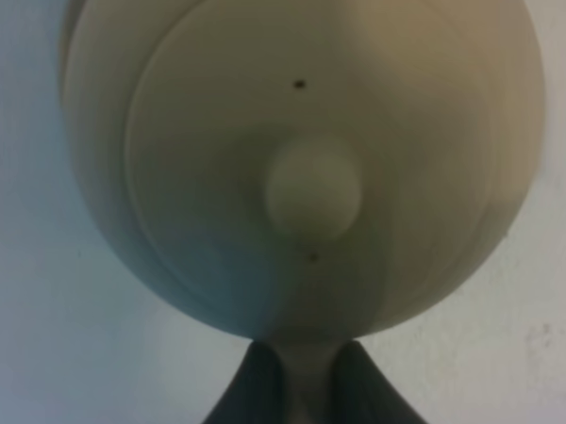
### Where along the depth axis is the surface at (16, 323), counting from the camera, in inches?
7.3

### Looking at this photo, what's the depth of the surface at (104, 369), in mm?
191

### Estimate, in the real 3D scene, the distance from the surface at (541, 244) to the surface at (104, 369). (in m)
0.147

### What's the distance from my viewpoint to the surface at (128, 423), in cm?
19.5

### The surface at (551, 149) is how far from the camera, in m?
0.175

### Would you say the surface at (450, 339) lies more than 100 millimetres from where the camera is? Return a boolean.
true

